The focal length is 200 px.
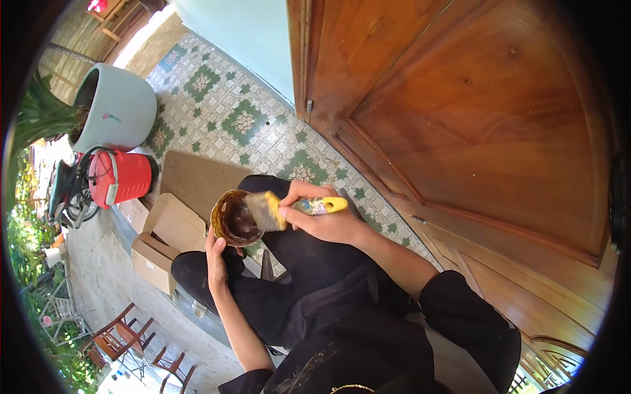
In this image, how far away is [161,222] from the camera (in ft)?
3.076

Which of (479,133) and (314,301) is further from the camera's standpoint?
(314,301)

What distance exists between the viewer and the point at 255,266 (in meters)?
1.013

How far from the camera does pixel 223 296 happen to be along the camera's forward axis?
0.394 m

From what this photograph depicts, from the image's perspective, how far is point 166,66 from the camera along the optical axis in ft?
2.684

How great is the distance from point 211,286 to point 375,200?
86.5cm

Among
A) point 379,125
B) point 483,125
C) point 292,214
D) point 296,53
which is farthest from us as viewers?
point 379,125

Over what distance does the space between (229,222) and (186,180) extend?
2.269 feet

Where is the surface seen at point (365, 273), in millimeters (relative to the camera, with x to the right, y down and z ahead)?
(108, 160, 417)

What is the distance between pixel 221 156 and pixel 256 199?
29.18 inches

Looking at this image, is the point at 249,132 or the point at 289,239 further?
the point at 249,132

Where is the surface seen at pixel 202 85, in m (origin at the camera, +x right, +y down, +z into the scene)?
(-0.643, -0.657, 0.865)

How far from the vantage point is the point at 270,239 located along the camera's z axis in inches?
20.52

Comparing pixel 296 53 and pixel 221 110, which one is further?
pixel 221 110

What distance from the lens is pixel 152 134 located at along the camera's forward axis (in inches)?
34.98

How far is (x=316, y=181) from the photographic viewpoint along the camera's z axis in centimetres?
99.7

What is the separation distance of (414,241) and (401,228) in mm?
130

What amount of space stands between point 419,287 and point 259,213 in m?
0.361

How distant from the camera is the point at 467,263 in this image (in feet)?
1.971

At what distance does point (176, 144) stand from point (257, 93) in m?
0.545

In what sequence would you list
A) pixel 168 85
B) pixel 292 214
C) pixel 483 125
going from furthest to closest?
1. pixel 168 85
2. pixel 292 214
3. pixel 483 125

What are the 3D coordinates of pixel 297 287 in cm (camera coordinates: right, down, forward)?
(-4.8, 21.4, 47.2)

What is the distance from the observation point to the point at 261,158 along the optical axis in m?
0.956
